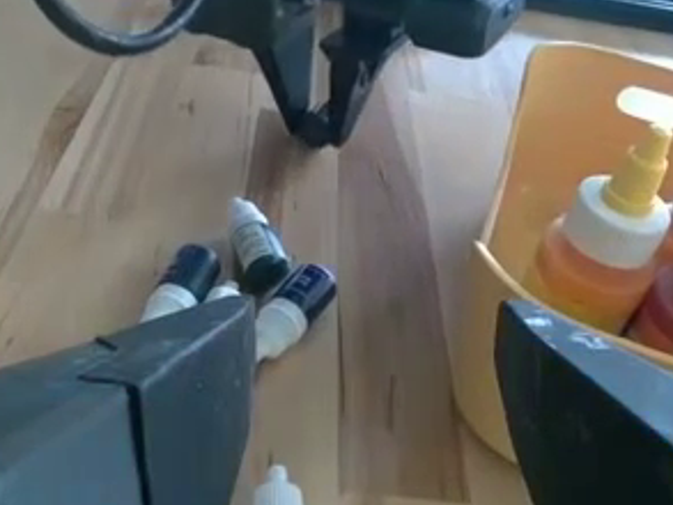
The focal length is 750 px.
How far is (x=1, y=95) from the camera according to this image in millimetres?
375

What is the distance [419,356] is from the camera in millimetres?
294

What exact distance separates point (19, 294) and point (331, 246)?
13.1 cm

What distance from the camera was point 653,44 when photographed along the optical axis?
596mm

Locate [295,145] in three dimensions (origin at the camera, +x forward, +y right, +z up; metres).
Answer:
(0.390, -0.022, 0.056)

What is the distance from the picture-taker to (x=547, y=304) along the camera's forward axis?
0.230 metres

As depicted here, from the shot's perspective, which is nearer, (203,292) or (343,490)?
(343,490)

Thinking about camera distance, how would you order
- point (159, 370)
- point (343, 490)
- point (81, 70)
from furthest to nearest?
point (81, 70) > point (343, 490) > point (159, 370)

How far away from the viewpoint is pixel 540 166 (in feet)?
1.236

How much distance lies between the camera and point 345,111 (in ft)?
1.178

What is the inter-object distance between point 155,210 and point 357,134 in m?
0.131

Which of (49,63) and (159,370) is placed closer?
(159,370)

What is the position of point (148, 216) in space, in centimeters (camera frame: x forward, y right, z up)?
(32.6, -8.3, 1.6)

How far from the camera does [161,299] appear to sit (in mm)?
268

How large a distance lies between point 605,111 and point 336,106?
0.430ft

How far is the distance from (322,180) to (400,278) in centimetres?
7.4

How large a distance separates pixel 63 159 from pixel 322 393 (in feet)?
0.564

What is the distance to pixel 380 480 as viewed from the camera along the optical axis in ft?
0.817

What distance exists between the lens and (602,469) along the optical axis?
0.078 meters

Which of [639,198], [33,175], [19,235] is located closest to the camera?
[639,198]

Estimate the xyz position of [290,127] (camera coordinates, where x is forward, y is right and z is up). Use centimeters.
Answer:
(38.8, -2.4, 6.6)

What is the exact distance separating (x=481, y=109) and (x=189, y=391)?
0.411 metres
